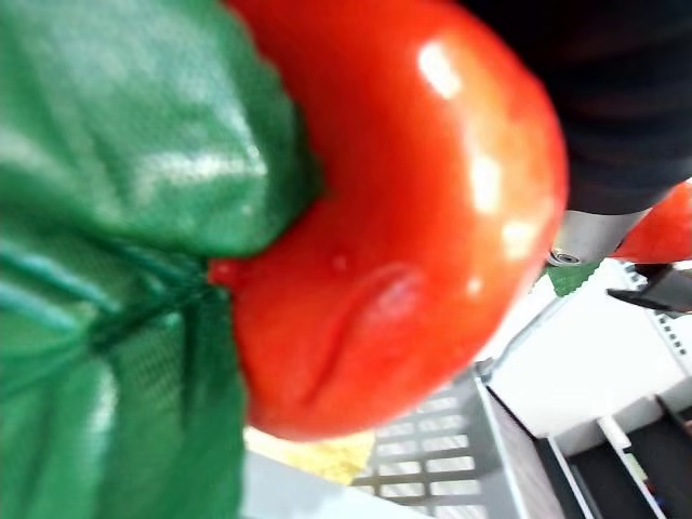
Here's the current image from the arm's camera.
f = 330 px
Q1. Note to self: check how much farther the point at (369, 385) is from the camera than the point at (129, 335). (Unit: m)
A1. approximately 0.022 meters

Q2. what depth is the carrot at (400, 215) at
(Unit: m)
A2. approximately 0.069 meters

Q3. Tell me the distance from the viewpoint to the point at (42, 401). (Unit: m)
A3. approximately 0.046 meters

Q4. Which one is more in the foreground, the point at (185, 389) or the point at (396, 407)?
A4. the point at (185, 389)

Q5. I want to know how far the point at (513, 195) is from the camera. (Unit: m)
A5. approximately 0.068 meters

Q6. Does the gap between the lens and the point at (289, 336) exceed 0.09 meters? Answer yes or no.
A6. no

